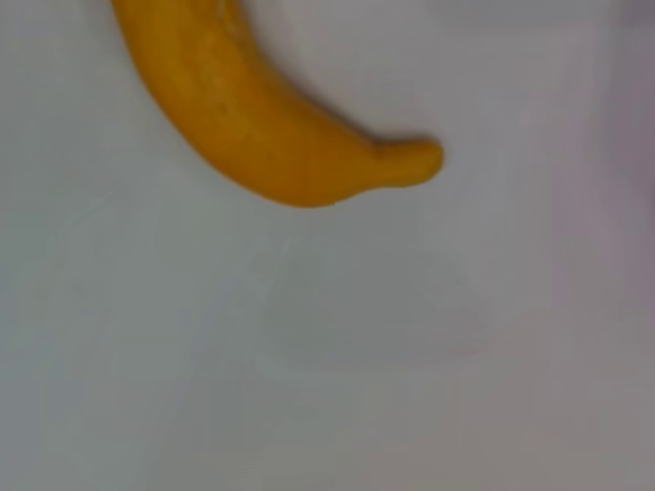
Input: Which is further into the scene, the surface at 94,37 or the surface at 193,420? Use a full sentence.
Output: Looking at the surface at 94,37 and the surface at 193,420, the one further back is the surface at 193,420.
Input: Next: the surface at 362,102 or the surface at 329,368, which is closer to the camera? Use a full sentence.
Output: Measured from the camera, the closer of the surface at 362,102 and the surface at 329,368 is the surface at 362,102.
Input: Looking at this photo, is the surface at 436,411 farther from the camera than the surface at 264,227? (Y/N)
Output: Y
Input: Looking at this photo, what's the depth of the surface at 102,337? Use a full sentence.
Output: From the lens, the surface at 102,337 is about 32.7 cm away.
